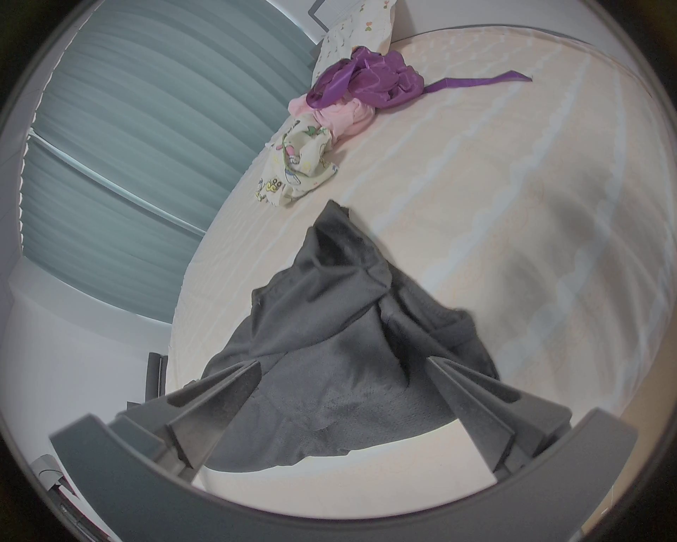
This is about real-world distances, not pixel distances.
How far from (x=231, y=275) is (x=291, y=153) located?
0.999 feet

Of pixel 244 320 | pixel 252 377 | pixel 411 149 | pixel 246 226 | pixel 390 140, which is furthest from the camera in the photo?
pixel 246 226

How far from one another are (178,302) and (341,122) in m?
1.451

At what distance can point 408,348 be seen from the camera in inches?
4.31

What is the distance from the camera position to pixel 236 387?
65 mm

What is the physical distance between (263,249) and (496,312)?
1.111 feet

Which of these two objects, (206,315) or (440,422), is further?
(206,315)

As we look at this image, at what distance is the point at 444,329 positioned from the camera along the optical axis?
102 millimetres

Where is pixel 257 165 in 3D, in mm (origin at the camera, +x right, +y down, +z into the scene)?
(-399, -524, 786)

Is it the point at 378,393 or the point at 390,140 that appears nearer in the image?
the point at 378,393

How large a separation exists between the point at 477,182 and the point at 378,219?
0.326 feet

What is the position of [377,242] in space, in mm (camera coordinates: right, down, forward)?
(38, -27, 172)

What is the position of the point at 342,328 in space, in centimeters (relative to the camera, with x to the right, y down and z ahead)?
(0.4, 4.8, 15.0)

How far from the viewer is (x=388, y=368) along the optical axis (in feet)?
0.363

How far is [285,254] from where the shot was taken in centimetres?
26.6

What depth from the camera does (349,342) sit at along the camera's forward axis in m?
0.138

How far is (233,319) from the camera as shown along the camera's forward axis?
311 mm

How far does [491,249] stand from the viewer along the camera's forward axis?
10.6 cm

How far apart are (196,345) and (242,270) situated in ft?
1.021

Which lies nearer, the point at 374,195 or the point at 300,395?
the point at 300,395

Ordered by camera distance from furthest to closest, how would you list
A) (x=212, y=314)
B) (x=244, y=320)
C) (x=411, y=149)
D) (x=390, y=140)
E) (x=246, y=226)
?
(x=246, y=226) → (x=212, y=314) → (x=244, y=320) → (x=390, y=140) → (x=411, y=149)

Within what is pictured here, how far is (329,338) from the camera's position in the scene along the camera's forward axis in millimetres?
154

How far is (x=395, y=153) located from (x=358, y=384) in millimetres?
252
